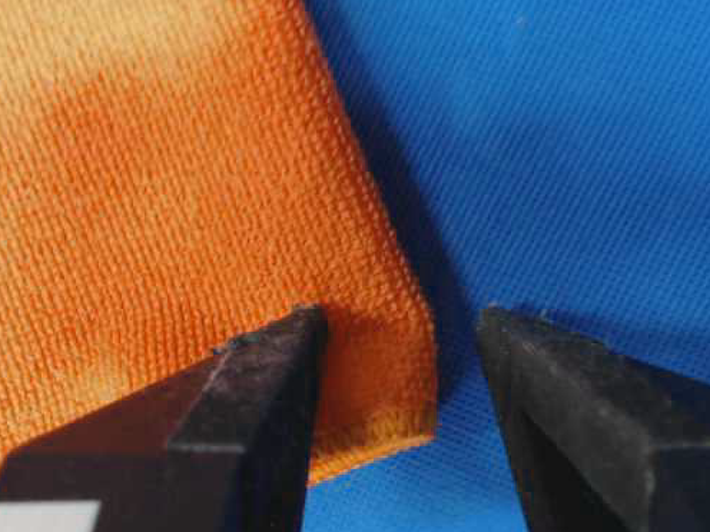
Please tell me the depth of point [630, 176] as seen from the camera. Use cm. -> 16.6 cm
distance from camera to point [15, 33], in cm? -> 17.0 cm
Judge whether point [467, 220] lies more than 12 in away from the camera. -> no
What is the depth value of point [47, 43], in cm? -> 16.9 cm
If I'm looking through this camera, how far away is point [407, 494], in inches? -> 6.7 in
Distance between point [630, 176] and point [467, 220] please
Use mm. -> 30 mm
